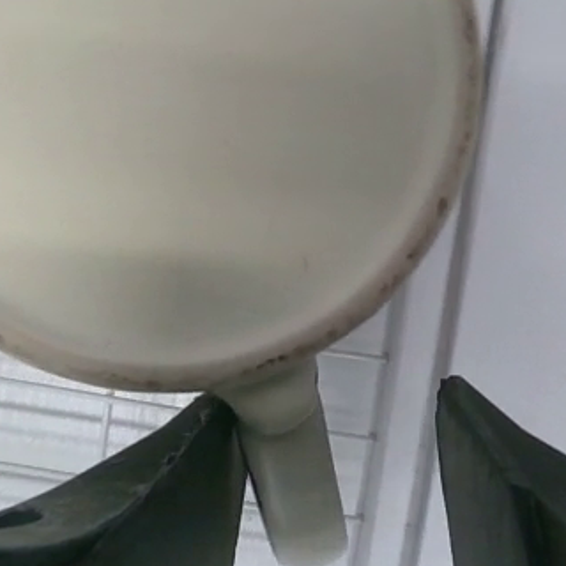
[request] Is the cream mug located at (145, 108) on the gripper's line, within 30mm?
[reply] No.
